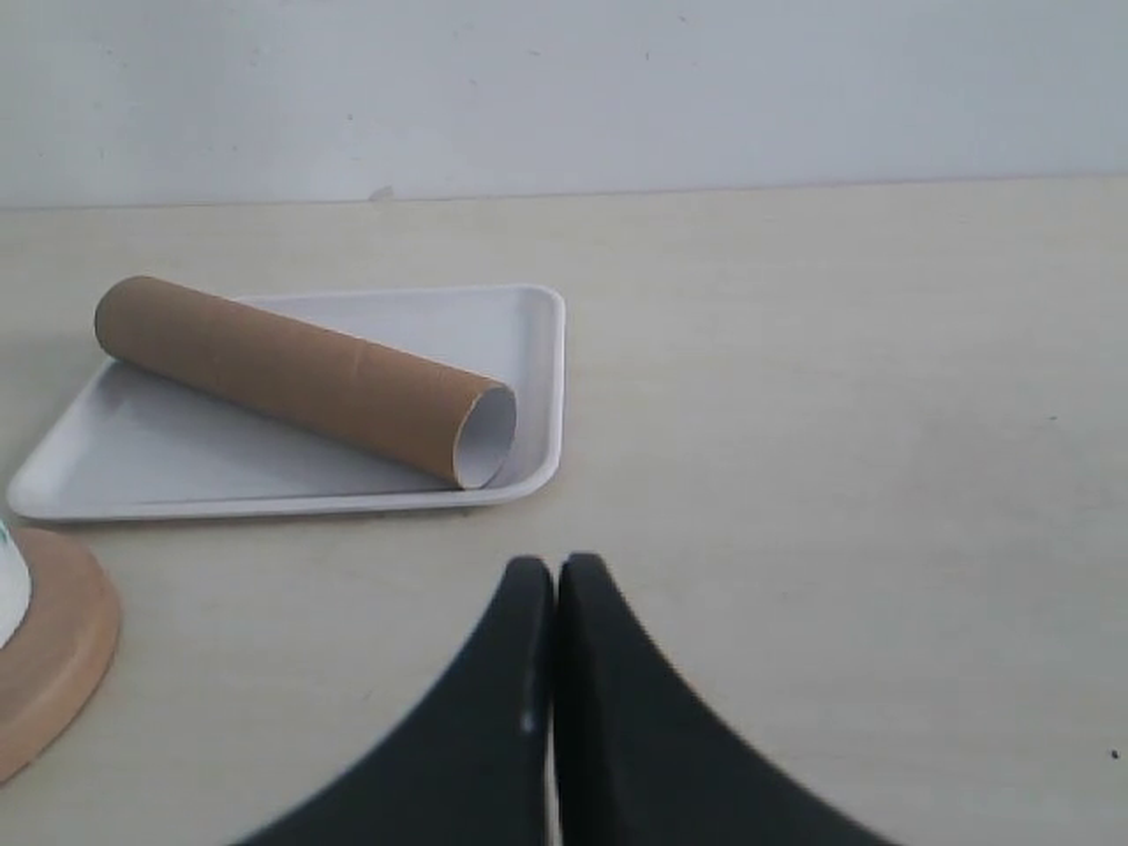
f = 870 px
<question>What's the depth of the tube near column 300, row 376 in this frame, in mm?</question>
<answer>413 mm</answer>
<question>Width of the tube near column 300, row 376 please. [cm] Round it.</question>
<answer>5 cm</answer>
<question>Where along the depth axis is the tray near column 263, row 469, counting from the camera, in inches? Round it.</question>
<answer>17 in</answer>
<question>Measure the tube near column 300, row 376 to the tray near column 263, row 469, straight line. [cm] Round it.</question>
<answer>5 cm</answer>
